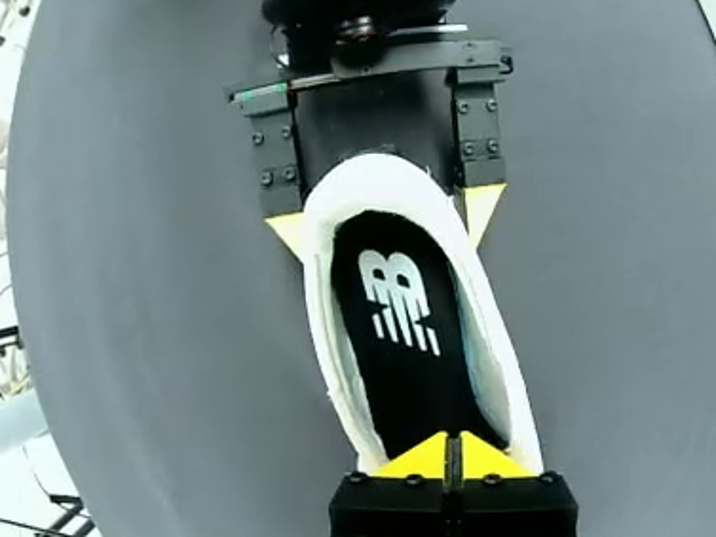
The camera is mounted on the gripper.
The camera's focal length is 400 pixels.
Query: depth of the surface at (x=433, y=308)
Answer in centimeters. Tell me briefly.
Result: 19.6 cm or so.
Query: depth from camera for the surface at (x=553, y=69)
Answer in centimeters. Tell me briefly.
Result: Close to 21.7 cm.
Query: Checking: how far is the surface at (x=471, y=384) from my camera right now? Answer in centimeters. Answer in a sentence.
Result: I'd estimate 19.4 cm.
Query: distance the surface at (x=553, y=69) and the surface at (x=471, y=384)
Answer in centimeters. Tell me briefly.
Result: Roughly 20.7 cm in a straight line.
